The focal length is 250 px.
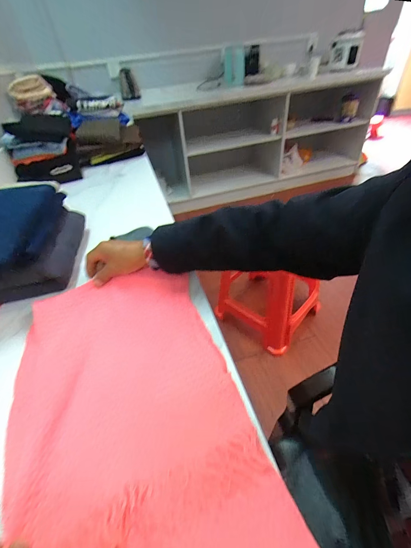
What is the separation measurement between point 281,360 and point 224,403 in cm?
88.9

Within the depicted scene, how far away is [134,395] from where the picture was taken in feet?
1.097

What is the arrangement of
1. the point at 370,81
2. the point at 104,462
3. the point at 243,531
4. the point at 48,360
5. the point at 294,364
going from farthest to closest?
1. the point at 370,81
2. the point at 294,364
3. the point at 48,360
4. the point at 104,462
5. the point at 243,531

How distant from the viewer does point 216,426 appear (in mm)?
296

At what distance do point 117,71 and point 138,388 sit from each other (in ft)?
4.699

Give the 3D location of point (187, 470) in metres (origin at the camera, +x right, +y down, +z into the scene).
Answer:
(-0.019, 0.212, 0.273)

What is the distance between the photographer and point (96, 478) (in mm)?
268

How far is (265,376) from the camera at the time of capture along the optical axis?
3.639 ft

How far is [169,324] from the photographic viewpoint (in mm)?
423

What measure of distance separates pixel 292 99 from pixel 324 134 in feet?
1.270

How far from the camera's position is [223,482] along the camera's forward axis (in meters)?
0.261

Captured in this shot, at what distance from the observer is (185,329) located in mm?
414

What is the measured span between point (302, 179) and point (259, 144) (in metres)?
0.433

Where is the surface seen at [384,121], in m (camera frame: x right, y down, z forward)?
(1.198, -1.024, 1.699)

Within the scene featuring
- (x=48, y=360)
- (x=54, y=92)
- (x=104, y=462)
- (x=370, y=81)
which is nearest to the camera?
(x=104, y=462)

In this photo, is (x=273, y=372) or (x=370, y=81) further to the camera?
(x=370, y=81)

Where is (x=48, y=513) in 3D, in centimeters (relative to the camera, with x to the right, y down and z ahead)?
(-15.4, 23.5, 24.9)

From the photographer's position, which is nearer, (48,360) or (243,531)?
(243,531)

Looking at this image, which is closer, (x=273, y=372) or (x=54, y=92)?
(x=54, y=92)

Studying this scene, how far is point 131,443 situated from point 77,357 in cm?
15.8

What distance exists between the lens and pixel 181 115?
139.2 cm

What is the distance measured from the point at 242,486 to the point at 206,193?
6.444 ft

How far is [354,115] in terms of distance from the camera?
54.77 inches
